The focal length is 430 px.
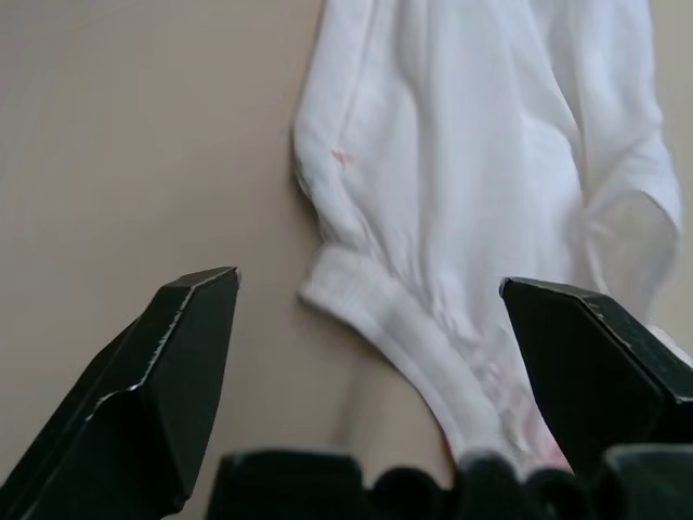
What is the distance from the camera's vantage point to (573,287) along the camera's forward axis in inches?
3.28

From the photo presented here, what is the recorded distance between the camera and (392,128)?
0.567 ft

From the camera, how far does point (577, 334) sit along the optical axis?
0.238 feet

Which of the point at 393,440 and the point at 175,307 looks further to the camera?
the point at 393,440

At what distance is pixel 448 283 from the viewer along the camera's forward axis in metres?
0.17

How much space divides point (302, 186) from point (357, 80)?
5.4 cm

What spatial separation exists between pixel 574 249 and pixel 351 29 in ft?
0.45

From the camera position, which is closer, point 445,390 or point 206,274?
point 206,274

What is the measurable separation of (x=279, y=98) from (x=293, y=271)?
6.8 centimetres

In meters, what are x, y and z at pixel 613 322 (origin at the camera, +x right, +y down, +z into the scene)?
(0.043, 0.010, 0.067)

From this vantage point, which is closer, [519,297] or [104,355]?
[104,355]

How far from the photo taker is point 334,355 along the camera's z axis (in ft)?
0.50

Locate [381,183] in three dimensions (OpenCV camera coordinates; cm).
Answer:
(1.5, -2.9, 16.5)

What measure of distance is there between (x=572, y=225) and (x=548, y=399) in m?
0.14

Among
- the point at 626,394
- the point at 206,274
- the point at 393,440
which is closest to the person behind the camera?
the point at 626,394

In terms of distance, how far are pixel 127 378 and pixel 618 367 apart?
0.07m

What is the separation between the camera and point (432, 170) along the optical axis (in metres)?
0.17

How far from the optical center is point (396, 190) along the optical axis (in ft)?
0.55

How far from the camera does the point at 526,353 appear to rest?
89 mm

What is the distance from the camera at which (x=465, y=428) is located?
16.9 cm

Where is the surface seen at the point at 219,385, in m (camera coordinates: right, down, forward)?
(-0.024, 0.024, 0.082)

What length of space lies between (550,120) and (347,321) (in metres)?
0.14

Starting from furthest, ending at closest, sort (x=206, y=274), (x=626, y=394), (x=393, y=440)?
(x=393, y=440)
(x=206, y=274)
(x=626, y=394)
